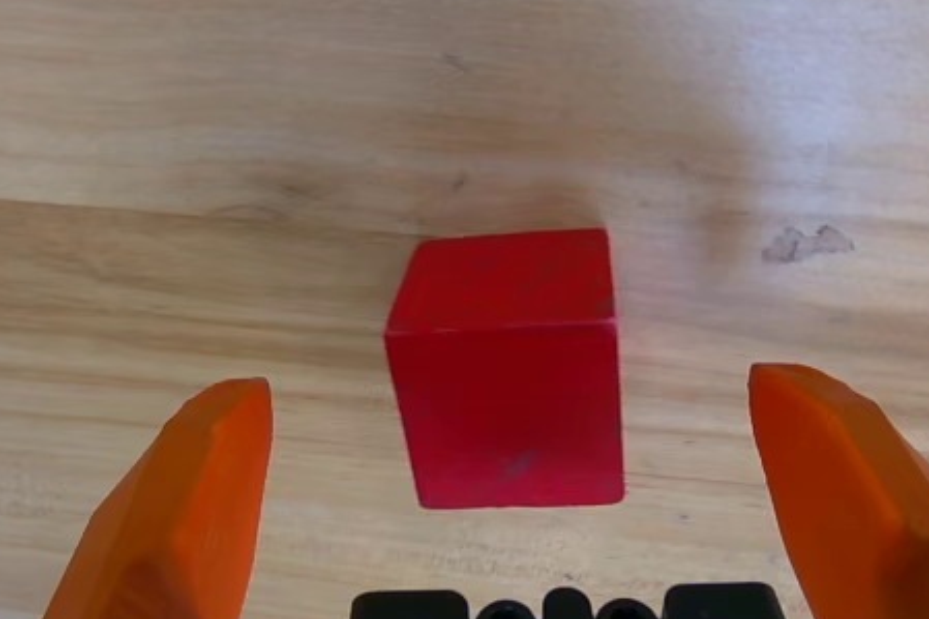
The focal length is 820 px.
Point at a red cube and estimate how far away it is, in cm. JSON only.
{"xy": [501, 350], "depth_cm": 13.7}
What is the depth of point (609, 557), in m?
0.215
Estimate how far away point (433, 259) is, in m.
0.164
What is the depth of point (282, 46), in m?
0.156
